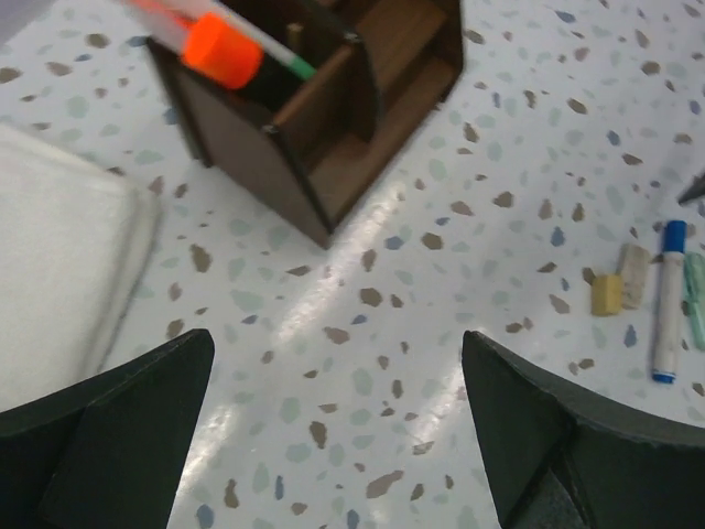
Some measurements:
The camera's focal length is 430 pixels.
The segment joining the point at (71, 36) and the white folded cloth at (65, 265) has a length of 22.0 cm.
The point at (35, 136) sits 34.8 cm from the camera.
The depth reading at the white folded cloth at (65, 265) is 29.4 cm.
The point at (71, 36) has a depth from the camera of 37.2 cm.
